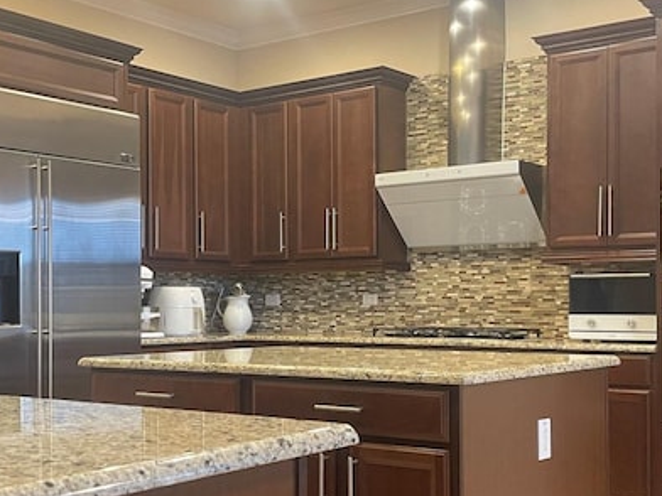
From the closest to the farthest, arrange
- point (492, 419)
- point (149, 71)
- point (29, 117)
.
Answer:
point (492, 419) < point (29, 117) < point (149, 71)

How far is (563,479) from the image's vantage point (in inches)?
121

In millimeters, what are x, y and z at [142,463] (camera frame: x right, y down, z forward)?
(-215, 246, 1090)

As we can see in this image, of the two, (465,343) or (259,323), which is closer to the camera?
(465,343)

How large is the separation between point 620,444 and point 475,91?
2.10 meters

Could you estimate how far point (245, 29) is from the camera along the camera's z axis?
6.61 m

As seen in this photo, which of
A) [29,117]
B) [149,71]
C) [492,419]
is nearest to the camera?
[492,419]

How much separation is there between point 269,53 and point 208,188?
46.6 inches

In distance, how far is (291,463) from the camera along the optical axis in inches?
55.8

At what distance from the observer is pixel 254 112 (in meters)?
6.21

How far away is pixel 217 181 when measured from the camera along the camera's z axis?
609cm

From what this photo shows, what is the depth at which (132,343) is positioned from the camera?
490 cm

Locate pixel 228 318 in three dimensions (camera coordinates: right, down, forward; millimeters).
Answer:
(-649, 446, 6100)

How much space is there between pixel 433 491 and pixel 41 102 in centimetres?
284

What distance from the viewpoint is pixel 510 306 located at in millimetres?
5416

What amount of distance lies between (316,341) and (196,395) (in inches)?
93.0

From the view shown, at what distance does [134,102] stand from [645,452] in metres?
3.34

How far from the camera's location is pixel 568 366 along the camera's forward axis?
300cm

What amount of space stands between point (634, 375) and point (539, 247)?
1.11 meters

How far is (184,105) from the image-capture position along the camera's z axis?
5.91 meters

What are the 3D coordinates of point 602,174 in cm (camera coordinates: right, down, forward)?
(133, -36, 474)

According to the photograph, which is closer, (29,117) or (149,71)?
(29,117)

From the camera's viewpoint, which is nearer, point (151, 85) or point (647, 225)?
point (647, 225)
